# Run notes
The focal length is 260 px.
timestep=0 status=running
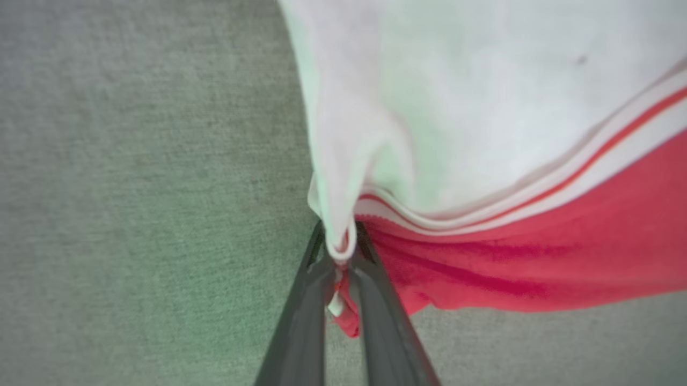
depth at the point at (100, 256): 8.0cm
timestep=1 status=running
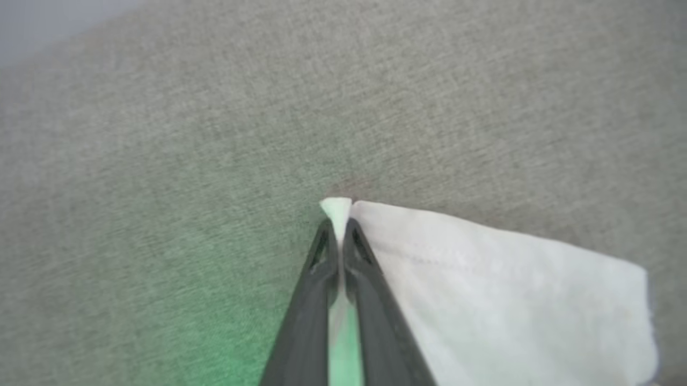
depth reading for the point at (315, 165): 10.1cm
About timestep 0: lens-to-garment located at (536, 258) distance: 8.4cm
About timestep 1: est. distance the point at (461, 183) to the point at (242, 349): 10.1cm
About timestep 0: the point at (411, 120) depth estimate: 6.7cm
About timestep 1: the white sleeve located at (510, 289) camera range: 9.3cm
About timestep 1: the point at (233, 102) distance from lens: 10.5cm
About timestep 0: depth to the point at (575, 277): 8.7cm
